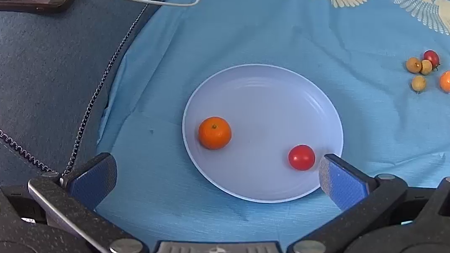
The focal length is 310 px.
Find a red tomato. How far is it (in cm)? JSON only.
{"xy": [302, 157], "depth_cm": 33.3}
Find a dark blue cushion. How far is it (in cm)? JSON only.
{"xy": [15, 91], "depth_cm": 24.0}
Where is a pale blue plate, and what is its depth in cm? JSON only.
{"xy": [273, 110], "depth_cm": 39.3}
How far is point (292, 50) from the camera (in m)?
0.47
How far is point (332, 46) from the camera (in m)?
0.48
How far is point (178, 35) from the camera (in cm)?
48.5
